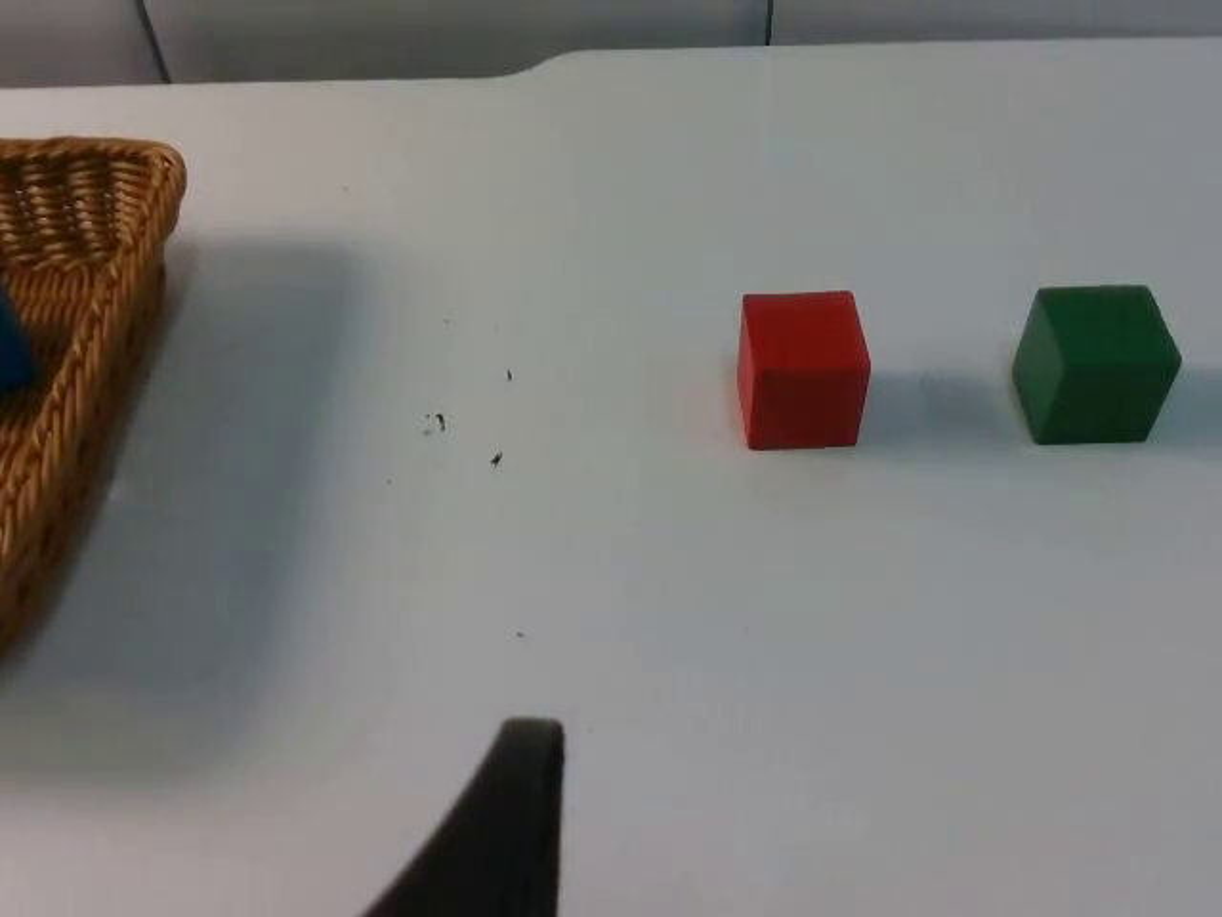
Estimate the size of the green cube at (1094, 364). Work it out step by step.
Physical size ≈ 7.6 cm
Endpoints: (1012, 364), (1180, 364)
Apparent size = 1180 − 1012 = 168 px
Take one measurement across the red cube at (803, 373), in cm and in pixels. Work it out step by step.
Physical size ≈ 6.8 cm
Endpoints: (799, 292), (807, 447)
Apparent size = √((807 − 799)² + (447 − 292)²) = 155 px
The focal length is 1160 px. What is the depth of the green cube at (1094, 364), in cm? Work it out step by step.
Distance = focal length × physical size / apparent size = 1160 × 7.6 / 168 = 52.5 cm
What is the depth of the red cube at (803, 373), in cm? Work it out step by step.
Distance = focal length × physical size / apparent size = 1160 × 6.8 / 155 = 50.9 cm
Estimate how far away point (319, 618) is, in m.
0.47
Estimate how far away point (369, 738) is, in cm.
43.6
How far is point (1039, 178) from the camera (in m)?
0.65
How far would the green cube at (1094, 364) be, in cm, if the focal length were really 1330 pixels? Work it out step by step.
Distance = focal length × physical size / apparent size = 1330 × 7.6 / 168 = 60.2 cm
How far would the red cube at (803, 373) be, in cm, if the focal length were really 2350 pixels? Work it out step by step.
Distance = focal length × physical size / apparent size = 2350 × 6.8 / 155 = 103.1 cm
